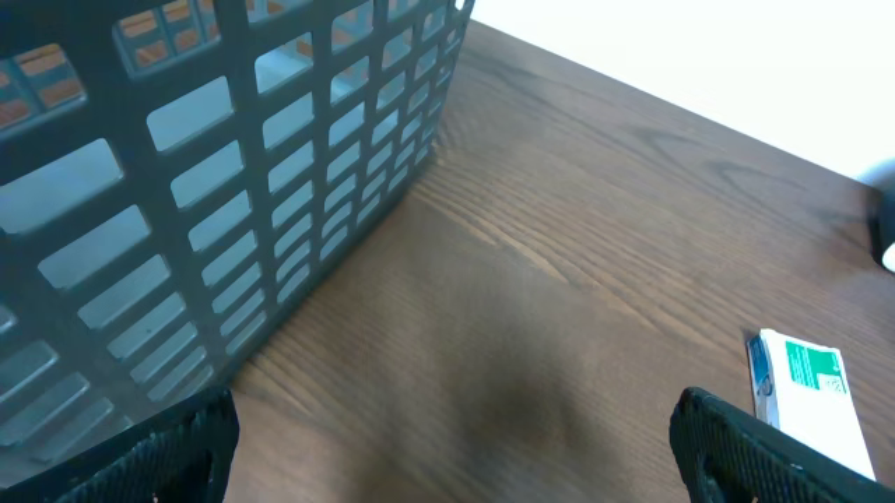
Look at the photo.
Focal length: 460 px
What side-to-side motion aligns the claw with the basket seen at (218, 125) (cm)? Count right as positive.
-6.7
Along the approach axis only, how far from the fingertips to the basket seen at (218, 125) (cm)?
6.4
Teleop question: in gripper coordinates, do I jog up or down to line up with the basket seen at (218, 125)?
up
